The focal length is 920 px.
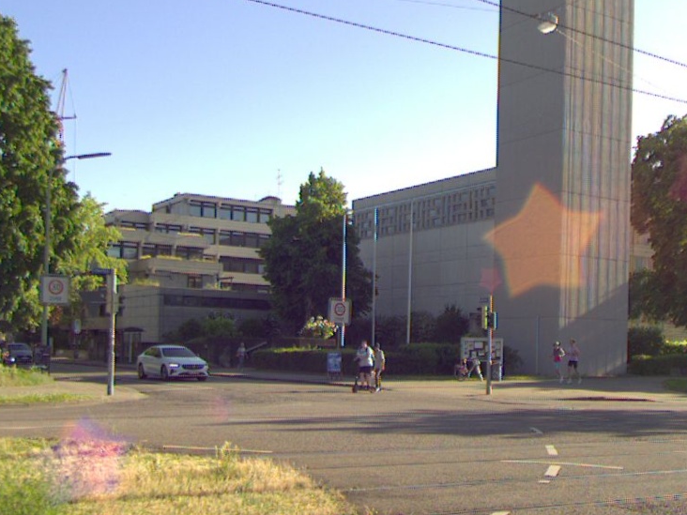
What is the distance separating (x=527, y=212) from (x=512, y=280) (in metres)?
3.50

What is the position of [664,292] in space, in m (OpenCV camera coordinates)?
(20.78, 2.18, 59.41)

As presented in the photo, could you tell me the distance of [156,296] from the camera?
77680mm

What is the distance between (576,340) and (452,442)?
3604cm

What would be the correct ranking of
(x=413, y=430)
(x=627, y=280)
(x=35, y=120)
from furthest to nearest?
(x=627, y=280)
(x=35, y=120)
(x=413, y=430)

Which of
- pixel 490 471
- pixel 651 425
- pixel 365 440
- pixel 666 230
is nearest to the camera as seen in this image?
pixel 490 471

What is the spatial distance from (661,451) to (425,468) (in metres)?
3.78

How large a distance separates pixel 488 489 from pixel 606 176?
42330 millimetres

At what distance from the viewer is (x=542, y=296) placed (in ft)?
153

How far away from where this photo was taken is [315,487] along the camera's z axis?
26.4 ft

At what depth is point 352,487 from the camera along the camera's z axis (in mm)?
8401

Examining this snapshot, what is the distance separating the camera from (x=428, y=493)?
322 inches

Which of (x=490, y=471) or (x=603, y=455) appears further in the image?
(x=603, y=455)

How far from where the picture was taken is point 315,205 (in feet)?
250

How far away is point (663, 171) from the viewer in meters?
58.7

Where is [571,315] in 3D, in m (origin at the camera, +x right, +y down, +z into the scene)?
(11.60, 2.87, 46.69)

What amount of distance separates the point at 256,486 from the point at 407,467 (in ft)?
7.59

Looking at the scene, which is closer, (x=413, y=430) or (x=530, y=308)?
(x=413, y=430)

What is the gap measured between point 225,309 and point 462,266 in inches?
806

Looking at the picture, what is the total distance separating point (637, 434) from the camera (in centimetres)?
1397

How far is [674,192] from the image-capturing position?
2260 inches

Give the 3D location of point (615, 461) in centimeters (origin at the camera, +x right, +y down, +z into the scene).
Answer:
(322, 232, 1072)
